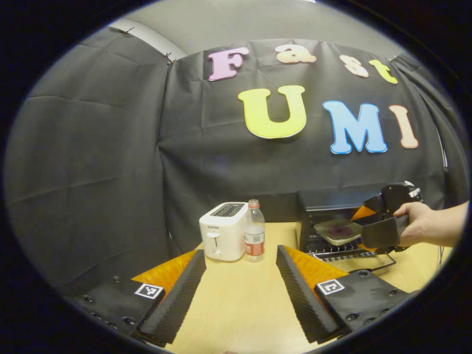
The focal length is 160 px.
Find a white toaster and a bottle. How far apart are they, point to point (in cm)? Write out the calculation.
White toaster: pixel (222, 221), depth ≈ 44.0 cm
Bottle: pixel (255, 222), depth ≈ 43.8 cm
Offset in the image plane ≈ 9.6 cm
Depth offset = 44.0 - 43.8 = 0.2 cm
Distance = sqrt(offset in the image plane^2 + depth offset^2) = sqrt(9.6^2 + 0.2^2) = 9.6 cm
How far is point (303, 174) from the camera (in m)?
0.72
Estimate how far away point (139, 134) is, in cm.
71.6
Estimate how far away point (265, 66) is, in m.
0.74
